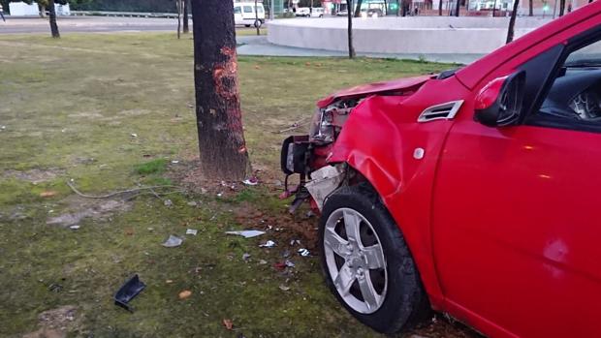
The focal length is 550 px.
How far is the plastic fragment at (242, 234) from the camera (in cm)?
427.0
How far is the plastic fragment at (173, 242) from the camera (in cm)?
411.5
